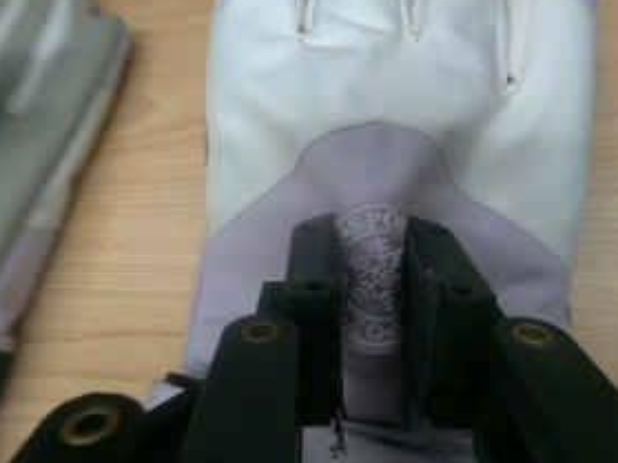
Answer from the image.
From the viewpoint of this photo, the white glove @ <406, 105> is 4 in away.
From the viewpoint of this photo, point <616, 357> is 5 in away.
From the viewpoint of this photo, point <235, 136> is 4 in away.
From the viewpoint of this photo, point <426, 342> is 3 in away.
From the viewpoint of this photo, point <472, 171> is 4 in away.
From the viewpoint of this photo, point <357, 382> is 4 in away.
